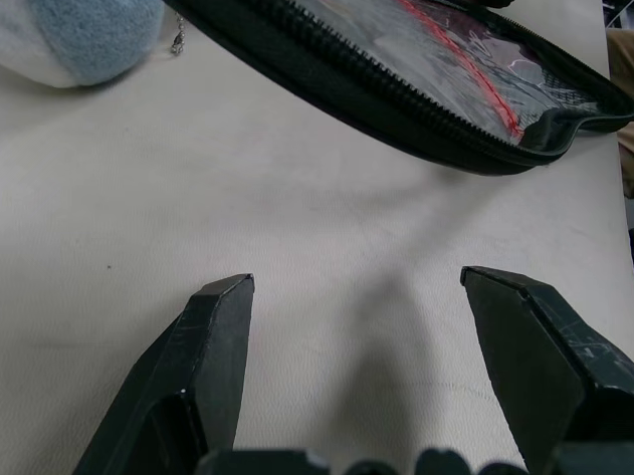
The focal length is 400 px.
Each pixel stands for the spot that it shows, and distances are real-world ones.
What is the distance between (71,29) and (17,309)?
84 millimetres

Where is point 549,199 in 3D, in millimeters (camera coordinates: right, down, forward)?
(99, -16, 168)

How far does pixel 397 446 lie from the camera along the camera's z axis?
0.099 metres

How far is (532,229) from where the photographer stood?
0.511 ft

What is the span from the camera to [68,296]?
10.7 cm

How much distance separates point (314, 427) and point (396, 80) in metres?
0.083

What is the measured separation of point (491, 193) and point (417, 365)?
0.281 ft

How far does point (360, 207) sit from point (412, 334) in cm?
4.9

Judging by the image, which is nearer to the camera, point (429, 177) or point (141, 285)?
point (141, 285)

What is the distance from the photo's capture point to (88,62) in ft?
0.430

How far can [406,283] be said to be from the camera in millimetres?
129

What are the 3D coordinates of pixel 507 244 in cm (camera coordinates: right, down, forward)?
(7.2, 0.3, 14.8)

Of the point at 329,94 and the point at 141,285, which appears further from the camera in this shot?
the point at 141,285

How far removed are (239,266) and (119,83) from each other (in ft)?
0.322

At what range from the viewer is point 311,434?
97mm

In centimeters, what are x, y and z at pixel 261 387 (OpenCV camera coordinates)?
(-1.4, 3.8, 10.1)

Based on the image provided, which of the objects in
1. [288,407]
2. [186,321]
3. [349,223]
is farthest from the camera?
[349,223]

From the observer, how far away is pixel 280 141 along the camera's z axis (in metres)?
0.154

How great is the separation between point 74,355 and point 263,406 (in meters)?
0.049

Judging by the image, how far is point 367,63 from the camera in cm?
7.5

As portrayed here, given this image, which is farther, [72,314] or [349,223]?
[349,223]

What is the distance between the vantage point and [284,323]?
0.368ft

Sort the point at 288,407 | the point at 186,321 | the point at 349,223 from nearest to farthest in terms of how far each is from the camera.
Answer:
the point at 186,321, the point at 288,407, the point at 349,223
